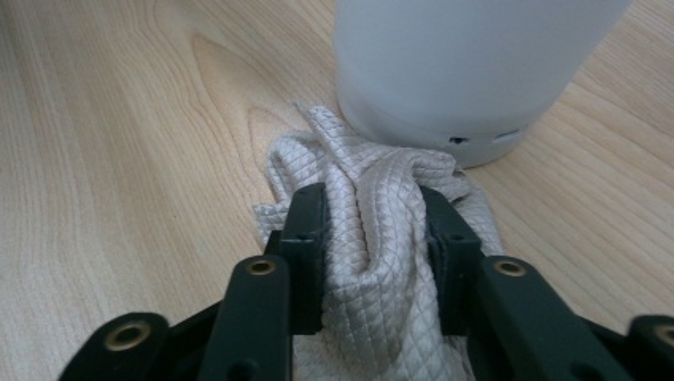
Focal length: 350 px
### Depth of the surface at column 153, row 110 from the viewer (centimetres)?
14.5 cm.

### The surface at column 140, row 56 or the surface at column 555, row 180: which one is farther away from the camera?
The surface at column 140, row 56.

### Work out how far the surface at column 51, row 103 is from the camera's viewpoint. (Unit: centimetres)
14.7 cm.

